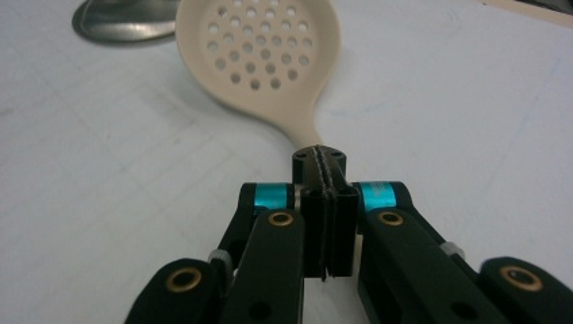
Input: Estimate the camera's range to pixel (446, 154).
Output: 16 cm
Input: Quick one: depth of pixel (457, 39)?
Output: 23 cm
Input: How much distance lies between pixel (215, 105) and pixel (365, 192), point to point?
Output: 14 cm
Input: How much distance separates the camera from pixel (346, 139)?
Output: 17 cm
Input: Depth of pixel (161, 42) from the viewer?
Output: 24 cm
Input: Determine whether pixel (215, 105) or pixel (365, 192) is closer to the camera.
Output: Pixel (365, 192)
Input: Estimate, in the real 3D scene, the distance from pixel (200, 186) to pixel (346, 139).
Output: 9 cm
